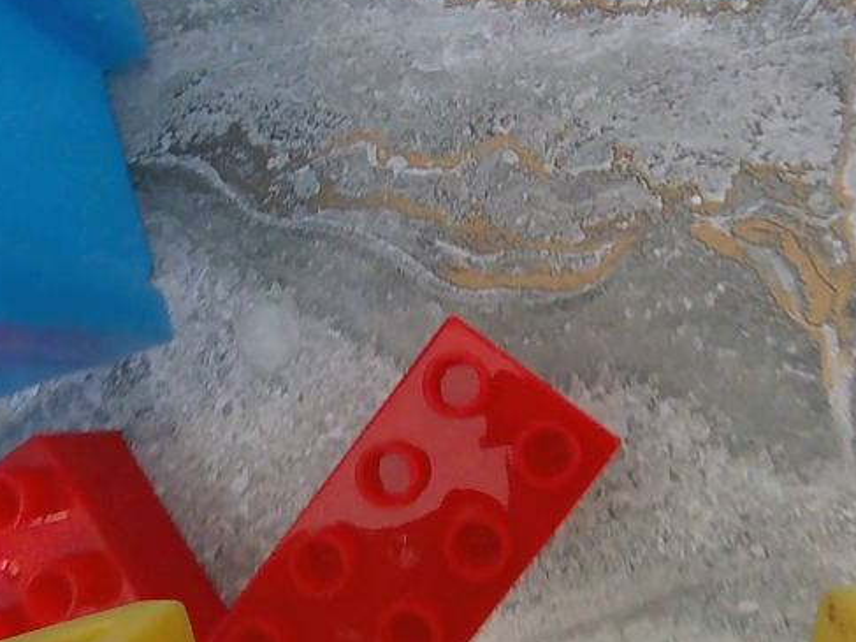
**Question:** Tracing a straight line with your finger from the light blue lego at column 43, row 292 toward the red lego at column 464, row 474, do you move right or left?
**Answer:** right

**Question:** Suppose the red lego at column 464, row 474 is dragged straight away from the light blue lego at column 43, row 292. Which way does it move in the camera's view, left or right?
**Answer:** right

